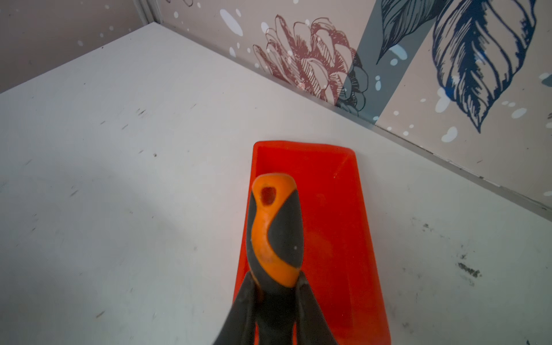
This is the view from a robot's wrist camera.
Estimate the true distance between pixel (499, 282) and pixel (127, 334). 43.4 cm.
Tell me how far into the scene pixel (101, 161) sits, measured from the camera. 29.4 cm.
From where this photo was taken, how far away is pixel (497, 21)? 23.1 cm.
is pixel (220, 165) nearer to camera compared to pixel (345, 162) Nope.
Pixel (499, 282) further away than pixel (127, 334)? Yep.
Along the viewing direction, how far away is pixel (318, 151)? 25.2 cm.
Estimate how far pixel (220, 165) lies from pixel (497, 21) in the physical scene. 39.2 cm.
